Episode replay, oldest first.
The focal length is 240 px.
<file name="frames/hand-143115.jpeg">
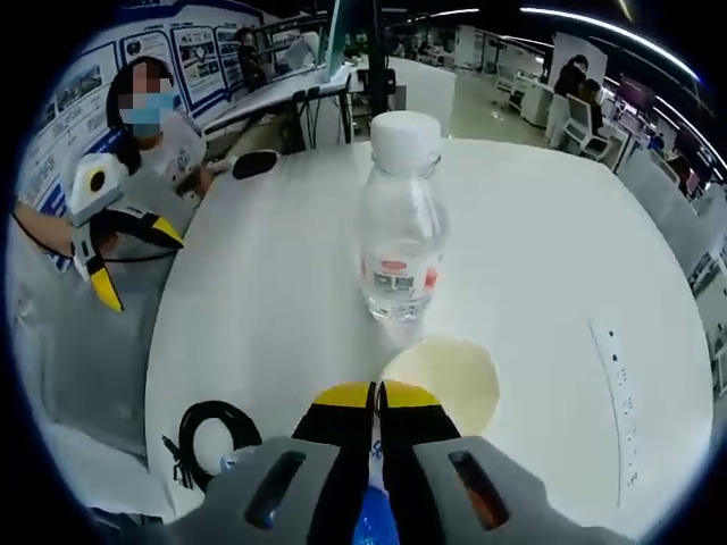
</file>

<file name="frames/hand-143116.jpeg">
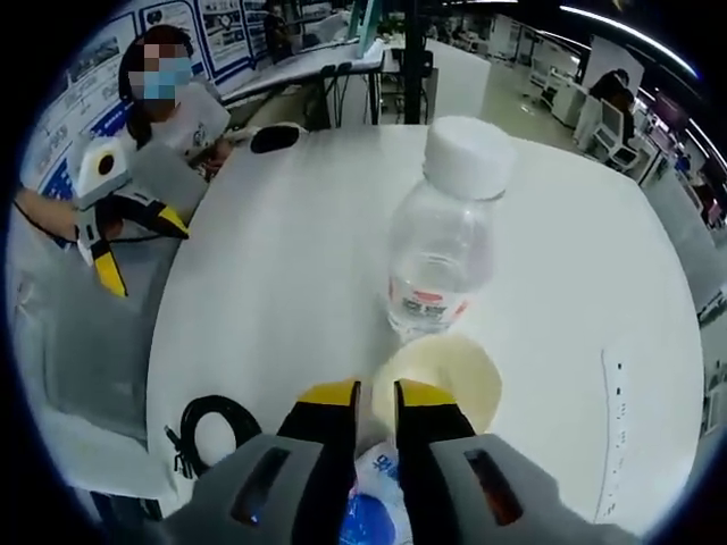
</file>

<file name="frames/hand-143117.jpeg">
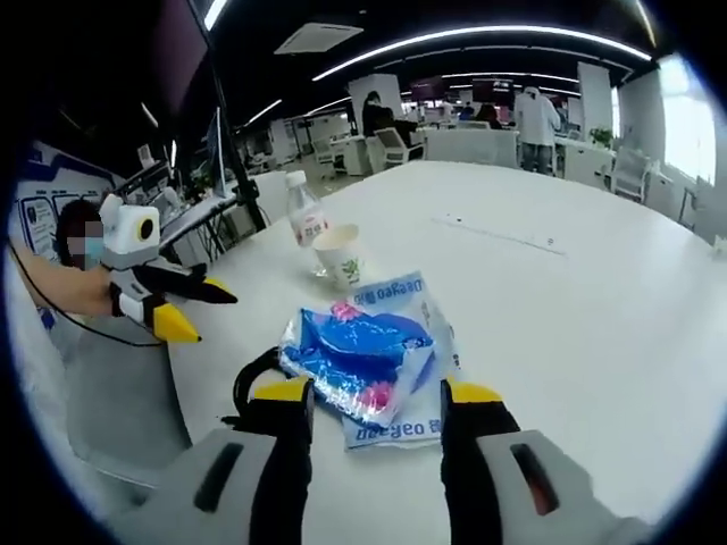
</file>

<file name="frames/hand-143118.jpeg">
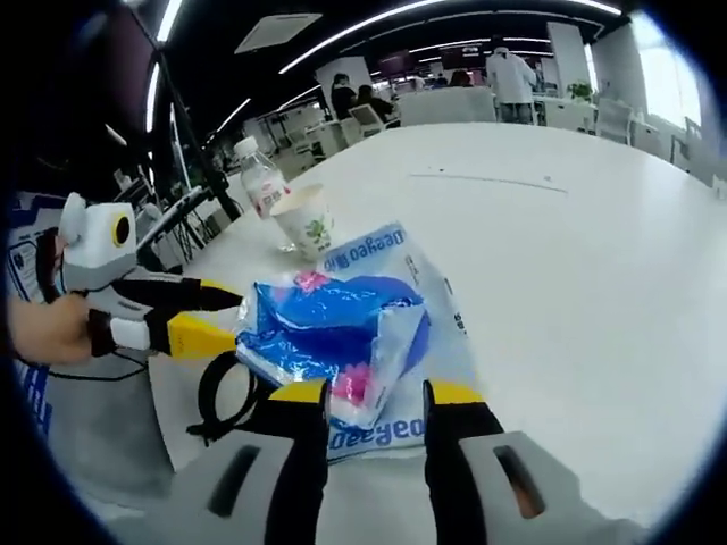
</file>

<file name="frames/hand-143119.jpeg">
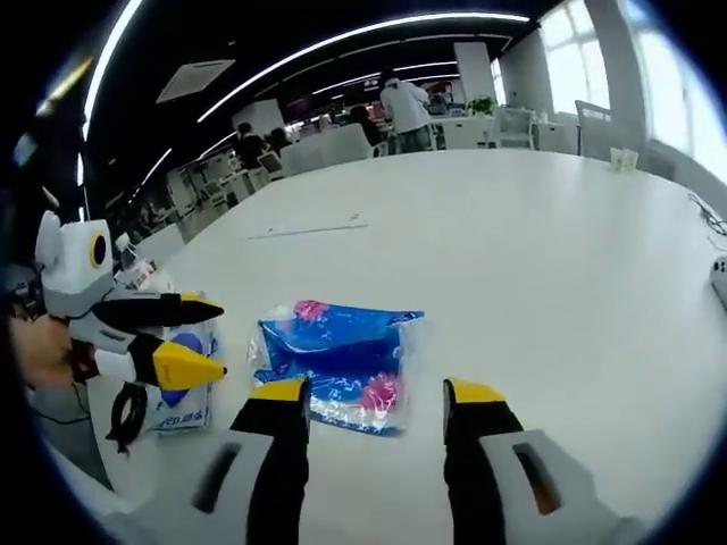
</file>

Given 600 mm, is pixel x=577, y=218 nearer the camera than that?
yes
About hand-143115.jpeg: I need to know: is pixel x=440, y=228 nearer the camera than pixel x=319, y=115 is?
yes
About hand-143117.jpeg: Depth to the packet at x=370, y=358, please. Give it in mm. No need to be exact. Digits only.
201
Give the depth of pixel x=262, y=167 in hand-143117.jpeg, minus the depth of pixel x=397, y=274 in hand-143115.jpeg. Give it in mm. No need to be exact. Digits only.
4583
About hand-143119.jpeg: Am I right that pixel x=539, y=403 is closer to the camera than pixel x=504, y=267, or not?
yes
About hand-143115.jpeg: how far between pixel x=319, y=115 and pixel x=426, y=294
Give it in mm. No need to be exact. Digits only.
1619
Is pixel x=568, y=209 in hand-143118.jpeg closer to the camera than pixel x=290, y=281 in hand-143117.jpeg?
yes
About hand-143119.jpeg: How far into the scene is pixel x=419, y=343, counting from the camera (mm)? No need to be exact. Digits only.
187
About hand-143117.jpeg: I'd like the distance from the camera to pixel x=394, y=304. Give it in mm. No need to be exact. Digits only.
297
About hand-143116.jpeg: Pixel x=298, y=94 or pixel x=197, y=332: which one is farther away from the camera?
pixel x=298, y=94
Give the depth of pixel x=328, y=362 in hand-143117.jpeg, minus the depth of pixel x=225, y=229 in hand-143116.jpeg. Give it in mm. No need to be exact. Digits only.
-61
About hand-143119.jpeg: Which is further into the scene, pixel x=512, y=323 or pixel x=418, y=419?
pixel x=512, y=323
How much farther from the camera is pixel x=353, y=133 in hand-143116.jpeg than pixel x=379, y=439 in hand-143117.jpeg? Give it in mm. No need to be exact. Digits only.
230
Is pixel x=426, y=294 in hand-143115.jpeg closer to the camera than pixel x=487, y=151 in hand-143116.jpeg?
no
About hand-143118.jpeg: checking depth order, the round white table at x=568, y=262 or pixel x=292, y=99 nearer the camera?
round white table at x=568, y=262
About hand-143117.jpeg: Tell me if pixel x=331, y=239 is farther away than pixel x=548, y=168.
no
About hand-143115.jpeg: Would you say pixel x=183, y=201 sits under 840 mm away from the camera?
yes
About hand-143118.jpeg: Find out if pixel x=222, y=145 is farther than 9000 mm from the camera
no
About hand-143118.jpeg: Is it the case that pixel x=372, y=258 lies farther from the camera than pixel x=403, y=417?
yes
